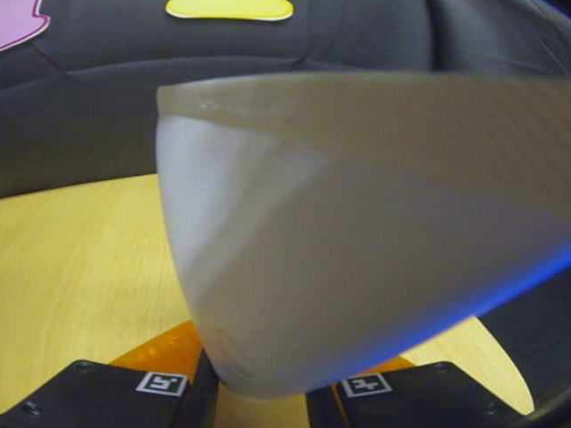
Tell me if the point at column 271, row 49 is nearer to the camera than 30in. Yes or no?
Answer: yes
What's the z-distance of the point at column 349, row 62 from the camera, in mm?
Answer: 335mm
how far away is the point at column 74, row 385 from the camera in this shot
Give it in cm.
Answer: 4.3cm
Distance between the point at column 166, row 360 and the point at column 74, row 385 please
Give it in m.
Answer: 0.045m
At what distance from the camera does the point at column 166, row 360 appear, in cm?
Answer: 8.3cm
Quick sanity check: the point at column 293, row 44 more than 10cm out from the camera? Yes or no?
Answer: yes
